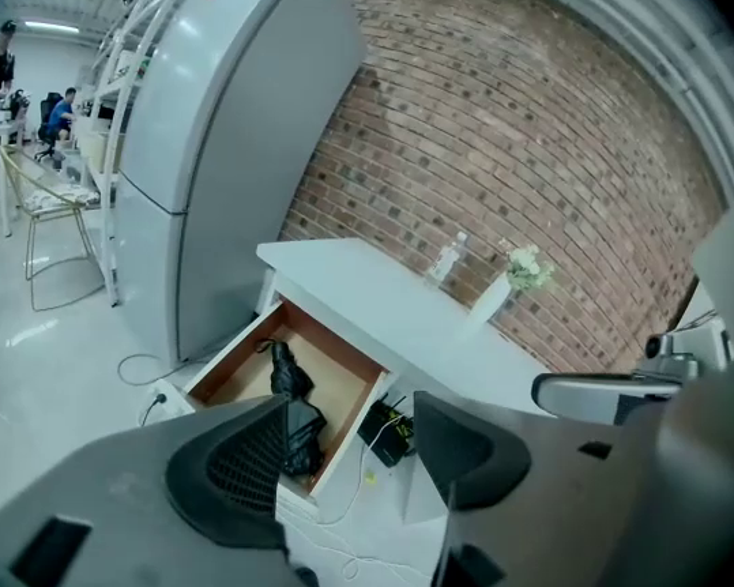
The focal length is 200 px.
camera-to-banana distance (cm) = Banana not visible
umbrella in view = True
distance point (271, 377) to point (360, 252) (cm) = 45
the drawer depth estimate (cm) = 37
